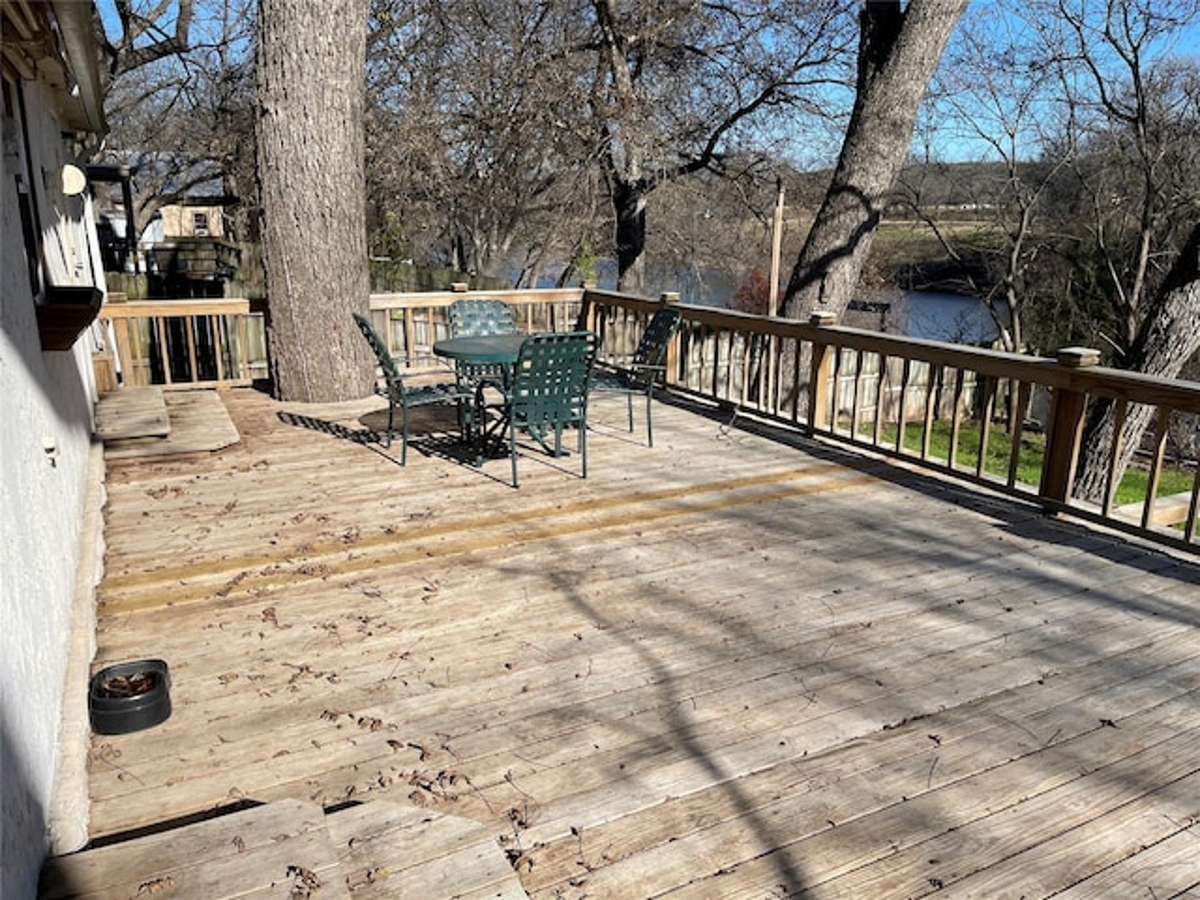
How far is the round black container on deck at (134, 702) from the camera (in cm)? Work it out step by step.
Opposite edges: (87, 697), (171, 697)
Physical size ≈ 22.9 cm
Apparent size = 171 − 87 = 84 px
Focal length ≈ 890 px
Depth = focal length × physical size / apparent size = 890 × 22.9 / 84 = 242.6 cm
